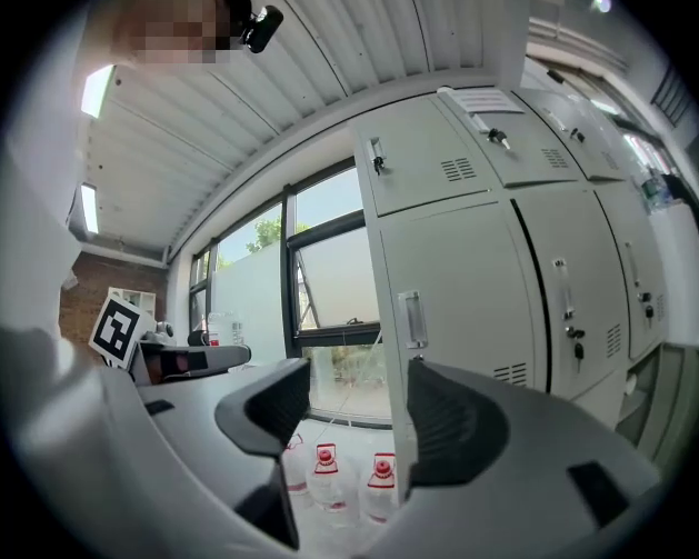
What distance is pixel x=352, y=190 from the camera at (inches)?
52.8
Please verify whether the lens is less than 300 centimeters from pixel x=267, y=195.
Yes.
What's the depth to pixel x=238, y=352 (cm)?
18.2
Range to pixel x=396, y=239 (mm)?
336
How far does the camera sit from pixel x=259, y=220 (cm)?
182.4
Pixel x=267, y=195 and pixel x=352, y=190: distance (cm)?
101.1
